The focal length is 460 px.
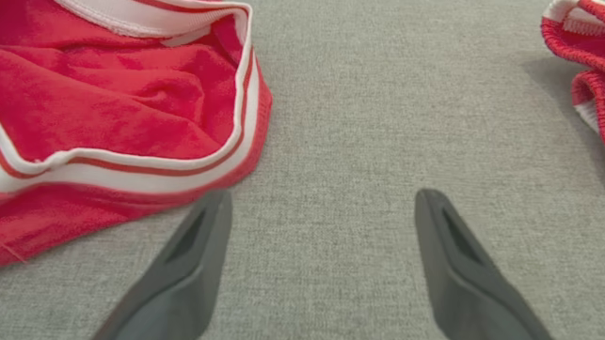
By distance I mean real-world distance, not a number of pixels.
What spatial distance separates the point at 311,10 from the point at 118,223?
202mm

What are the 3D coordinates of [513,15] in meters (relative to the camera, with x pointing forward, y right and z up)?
(0.313, 0.144, 0.106)

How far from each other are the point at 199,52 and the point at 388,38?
0.120 m

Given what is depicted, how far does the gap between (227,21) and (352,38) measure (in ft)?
0.290

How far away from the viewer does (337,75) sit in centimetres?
25.2

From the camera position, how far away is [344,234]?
0.177 m

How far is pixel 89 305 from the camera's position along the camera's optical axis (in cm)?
15.8

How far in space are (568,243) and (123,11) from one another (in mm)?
216

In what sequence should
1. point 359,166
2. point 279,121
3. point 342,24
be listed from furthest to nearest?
point 342,24 → point 279,121 → point 359,166

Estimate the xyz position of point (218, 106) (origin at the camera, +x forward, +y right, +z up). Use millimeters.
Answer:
(213, -38, 29)

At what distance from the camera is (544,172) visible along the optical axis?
0.200 m

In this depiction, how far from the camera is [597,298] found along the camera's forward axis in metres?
0.158

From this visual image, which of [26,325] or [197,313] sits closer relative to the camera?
[197,313]

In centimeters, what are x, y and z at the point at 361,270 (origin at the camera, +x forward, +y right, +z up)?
(16.7, 2.2, -3.7)

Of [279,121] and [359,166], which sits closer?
[359,166]

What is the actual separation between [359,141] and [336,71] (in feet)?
0.193

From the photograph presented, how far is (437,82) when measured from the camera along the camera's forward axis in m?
0.248

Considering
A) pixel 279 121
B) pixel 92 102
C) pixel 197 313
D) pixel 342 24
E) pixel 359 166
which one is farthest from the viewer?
pixel 342 24

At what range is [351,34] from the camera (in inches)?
11.28

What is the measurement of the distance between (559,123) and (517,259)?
90mm

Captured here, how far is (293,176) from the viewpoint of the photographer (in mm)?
198

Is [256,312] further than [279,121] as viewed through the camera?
No

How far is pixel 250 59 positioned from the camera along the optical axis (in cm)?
20.8
